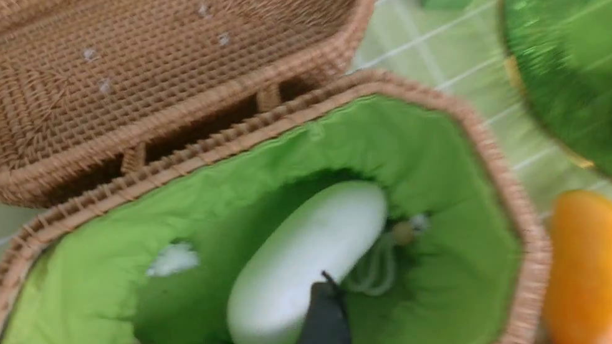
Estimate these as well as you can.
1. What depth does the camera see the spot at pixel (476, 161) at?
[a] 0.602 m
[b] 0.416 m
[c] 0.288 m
c
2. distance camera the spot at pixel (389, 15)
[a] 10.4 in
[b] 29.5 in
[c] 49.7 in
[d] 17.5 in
d
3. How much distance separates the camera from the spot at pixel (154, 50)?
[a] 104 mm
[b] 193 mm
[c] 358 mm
c
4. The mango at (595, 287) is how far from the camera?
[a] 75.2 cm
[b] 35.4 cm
b
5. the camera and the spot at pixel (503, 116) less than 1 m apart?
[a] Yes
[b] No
a
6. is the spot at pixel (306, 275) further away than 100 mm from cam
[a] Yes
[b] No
a
